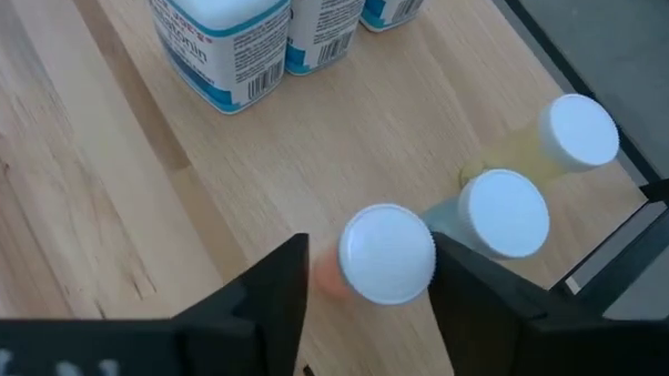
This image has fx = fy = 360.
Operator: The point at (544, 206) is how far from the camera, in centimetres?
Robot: 11.2 centimetres.
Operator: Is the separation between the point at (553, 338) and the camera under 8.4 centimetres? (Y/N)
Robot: Y.
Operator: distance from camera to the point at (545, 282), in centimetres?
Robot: Maybe 17.2 centimetres.
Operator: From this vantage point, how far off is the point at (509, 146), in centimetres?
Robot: Somewhere near 14.5 centimetres.
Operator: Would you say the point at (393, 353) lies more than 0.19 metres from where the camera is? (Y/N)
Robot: N.
